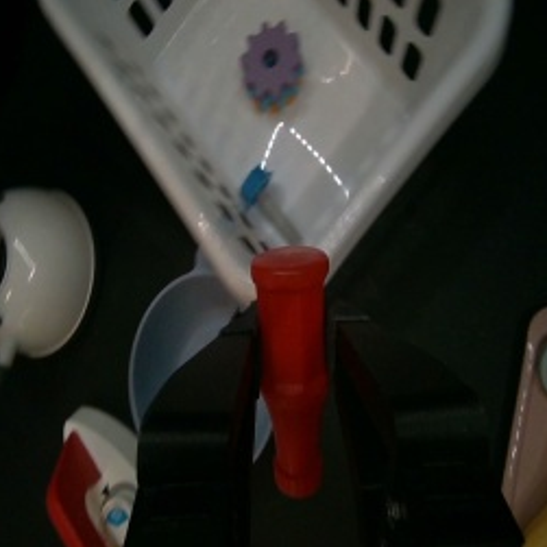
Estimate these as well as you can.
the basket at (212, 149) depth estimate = 12 inches
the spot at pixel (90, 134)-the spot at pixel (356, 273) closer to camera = the spot at pixel (356, 273)
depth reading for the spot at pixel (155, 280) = 13 inches
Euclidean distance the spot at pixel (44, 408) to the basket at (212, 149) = 10 inches
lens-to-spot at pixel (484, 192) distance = 11 inches
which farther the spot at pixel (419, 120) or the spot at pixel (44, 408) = the spot at pixel (44, 408)
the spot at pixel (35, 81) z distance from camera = 15 inches
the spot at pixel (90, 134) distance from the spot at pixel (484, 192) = 15 inches
